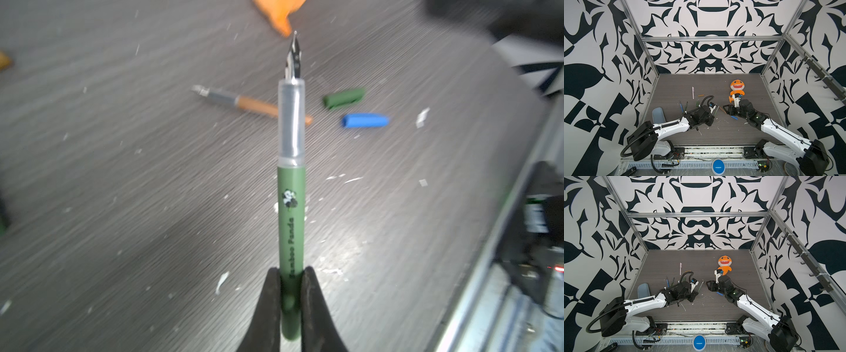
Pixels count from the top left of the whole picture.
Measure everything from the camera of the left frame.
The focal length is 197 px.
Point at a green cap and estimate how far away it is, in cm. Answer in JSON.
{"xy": [344, 98], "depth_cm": 23.5}
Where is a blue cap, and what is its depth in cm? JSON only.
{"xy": [365, 120], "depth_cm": 23.3}
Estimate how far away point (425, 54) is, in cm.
31.4
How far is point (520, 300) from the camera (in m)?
0.23
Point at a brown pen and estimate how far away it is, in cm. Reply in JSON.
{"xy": [244, 102], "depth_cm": 20.0}
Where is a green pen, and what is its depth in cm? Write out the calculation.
Pixel: (291, 213)
Edge pixels: (277, 186), (305, 186)
Size in pixels = 305 − 277 = 28 px
Real size ≈ 1.1 cm
Depth = focal length × real size ÷ size in pixels = 197 × 1.1 ÷ 28 = 7.7 cm
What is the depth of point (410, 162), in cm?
24.8
